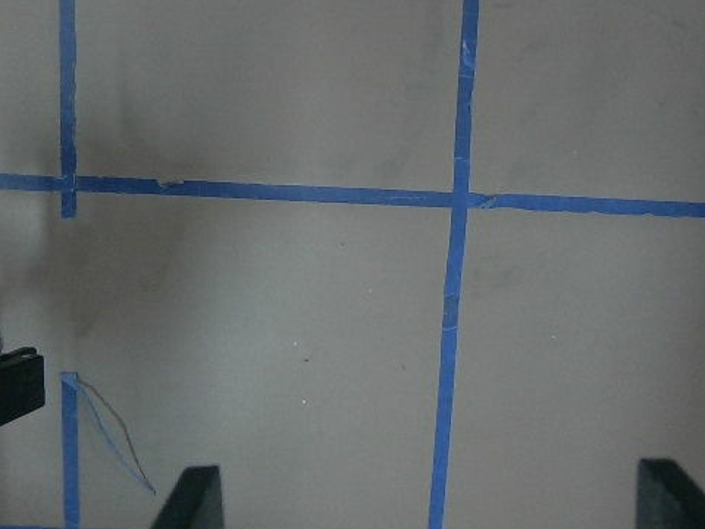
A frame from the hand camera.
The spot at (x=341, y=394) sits 457 millimeters from the camera.
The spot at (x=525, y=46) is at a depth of 410 millimeters.
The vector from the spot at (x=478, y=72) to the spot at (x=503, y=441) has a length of 244 millimeters.
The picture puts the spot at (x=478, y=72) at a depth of 413 millimeters.
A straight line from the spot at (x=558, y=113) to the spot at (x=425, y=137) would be 85 millimeters long.
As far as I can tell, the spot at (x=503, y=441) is 464 millimeters from the camera.
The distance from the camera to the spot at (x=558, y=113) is 418 millimeters.
